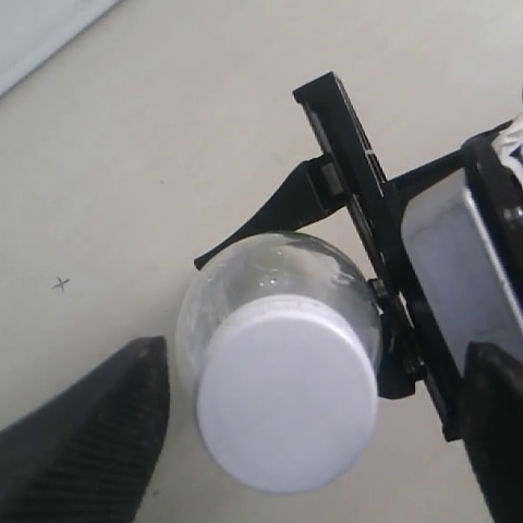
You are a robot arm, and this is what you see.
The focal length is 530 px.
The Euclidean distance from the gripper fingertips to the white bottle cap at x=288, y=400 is 1.6 cm.
